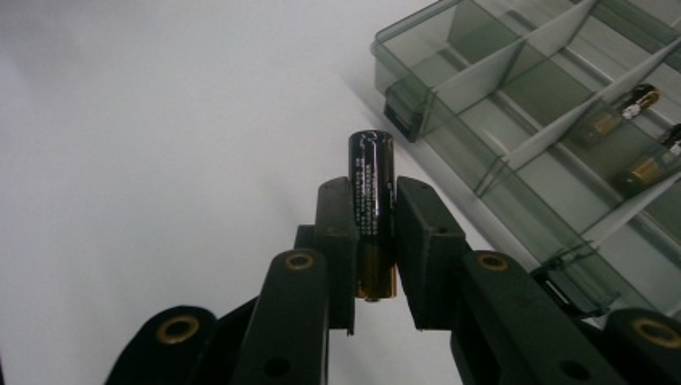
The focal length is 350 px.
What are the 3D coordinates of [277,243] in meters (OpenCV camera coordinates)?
(-0.034, 0.027, 0.188)

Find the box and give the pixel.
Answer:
(554, 145)

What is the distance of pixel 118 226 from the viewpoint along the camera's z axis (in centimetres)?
19.6

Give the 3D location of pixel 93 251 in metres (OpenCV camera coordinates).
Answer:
(-0.135, 0.032, 0.190)

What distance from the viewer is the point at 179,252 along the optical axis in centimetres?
18.8

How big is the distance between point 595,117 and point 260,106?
0.616 feet

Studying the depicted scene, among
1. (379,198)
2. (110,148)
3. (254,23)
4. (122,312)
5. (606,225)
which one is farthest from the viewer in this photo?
(254,23)

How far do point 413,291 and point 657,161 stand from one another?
6.16 inches

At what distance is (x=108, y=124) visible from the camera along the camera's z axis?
22.5 centimetres

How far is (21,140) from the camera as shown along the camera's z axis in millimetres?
223

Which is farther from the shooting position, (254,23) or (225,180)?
(254,23)

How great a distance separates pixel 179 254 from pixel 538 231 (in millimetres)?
180

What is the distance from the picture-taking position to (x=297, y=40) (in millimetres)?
248

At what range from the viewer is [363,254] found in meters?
0.097

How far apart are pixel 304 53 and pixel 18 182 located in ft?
0.642

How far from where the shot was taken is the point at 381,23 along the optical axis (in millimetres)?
251

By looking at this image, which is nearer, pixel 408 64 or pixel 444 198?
pixel 444 198

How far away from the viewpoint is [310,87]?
0.230 m
